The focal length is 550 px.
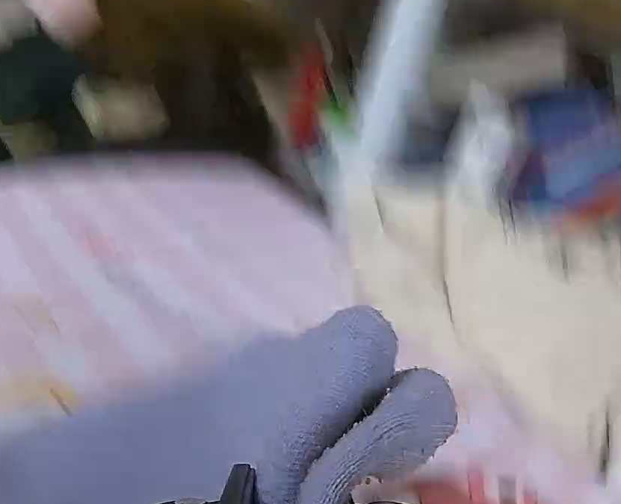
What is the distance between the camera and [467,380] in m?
0.410

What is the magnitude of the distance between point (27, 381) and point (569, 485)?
355 mm

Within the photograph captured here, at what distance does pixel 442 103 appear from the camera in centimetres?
57.6

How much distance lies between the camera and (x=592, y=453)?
0.350 metres

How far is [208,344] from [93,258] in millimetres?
140

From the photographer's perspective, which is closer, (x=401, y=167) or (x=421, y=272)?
(x=421, y=272)

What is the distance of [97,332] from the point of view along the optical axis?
347 millimetres

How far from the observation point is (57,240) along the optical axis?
1.463 ft

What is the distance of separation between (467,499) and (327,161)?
500mm

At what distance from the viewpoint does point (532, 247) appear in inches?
18.23

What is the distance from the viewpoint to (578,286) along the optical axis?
16.72 inches

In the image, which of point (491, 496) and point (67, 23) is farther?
point (67, 23)

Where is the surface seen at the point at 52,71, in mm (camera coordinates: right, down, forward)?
(-327, -248, 647)

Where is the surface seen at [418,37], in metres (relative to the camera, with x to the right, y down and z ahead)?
(0.107, -0.217, 0.523)

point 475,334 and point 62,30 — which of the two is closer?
point 475,334

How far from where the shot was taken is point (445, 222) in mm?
490

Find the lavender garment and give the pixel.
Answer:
(338, 403)
